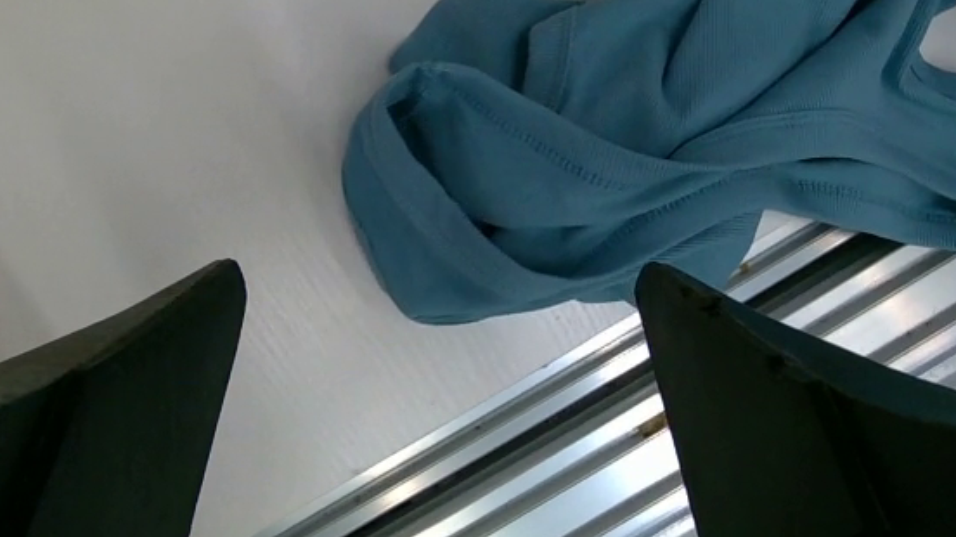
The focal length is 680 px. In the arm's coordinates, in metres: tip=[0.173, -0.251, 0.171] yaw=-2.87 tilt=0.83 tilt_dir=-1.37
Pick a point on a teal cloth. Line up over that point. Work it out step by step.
Teal cloth: pixel (549, 146)
Where the gripper would land: (425, 235)
Gap right in the picture ≈ 0.046 m
Gap up in the picture ≈ 0.034 m
Picture right, in the arm's axes = (cos(yaw), sin(yaw)) = (cos(-2.87), sin(-2.87)) = (-0.963, -0.268)
Picture up, in the arm's axes = (-sin(yaw), cos(yaw)) = (0.268, -0.963)
Move = gap right · picture right + gap up · picture up = 0.046 · (-0.963, -0.268) + 0.034 · (0.268, -0.963) = (-0.035, -0.045) m
Goal = tip + move = (0.173, -0.251) + (-0.035, -0.045) = (0.138, -0.296) m
Distance to move = √((-0.035)² + (-0.045)²) = 0.057 m
Lined up before moving (within 0.02 m)? 0.057 ≥ 0.02, so no
